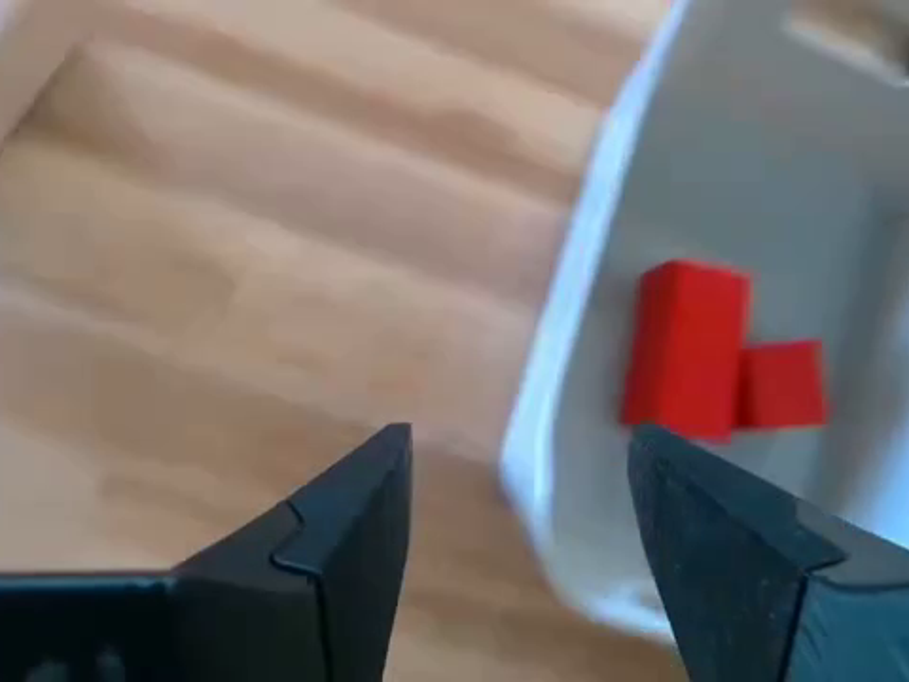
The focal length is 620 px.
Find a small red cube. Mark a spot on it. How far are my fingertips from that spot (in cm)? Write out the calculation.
Where the fingertips would meet: at (531, 446), depth ≈ 10.9 cm
Small red cube: at (784, 404), depth ≈ 21.9 cm
Ahead = object depth - fingertip depth = 21.9 - 10.9 = 11.0 cm
Right of the fingertips ≈ 10.2 cm
Down from the fingertips ≈ 0.4 cm
Distance = sqrt(ahead^2 + right^2 + down^2) = sqrt(11.0^2 + 10.2^2 + 0.4^2) = 15.0 cm
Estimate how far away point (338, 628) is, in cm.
6.5
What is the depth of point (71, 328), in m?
0.208
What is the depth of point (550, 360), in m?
0.192
